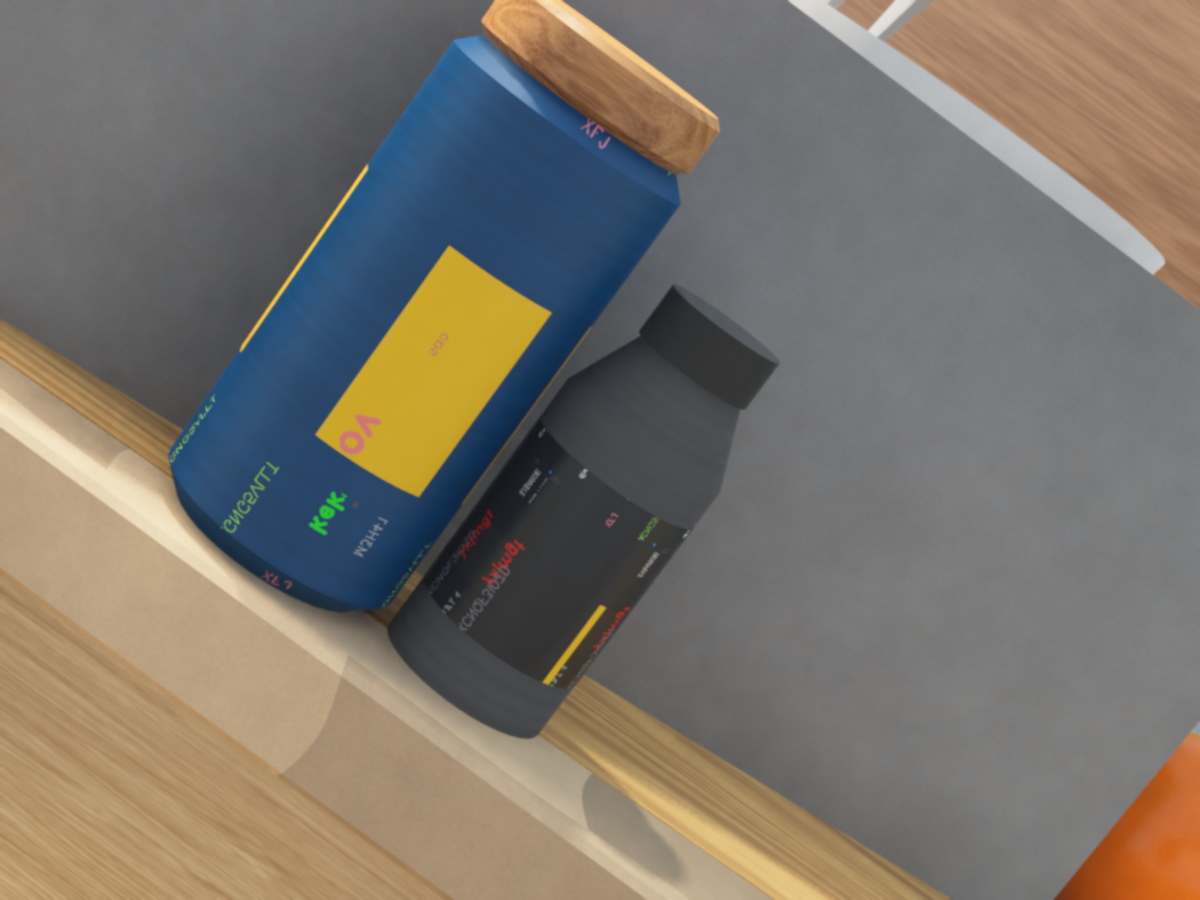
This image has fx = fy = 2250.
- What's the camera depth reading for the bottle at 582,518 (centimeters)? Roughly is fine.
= 50
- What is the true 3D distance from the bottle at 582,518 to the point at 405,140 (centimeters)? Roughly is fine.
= 9
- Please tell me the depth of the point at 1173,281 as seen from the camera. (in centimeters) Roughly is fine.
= 310
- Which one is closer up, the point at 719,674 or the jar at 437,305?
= jar at 437,305
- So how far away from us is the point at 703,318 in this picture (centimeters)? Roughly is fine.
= 49
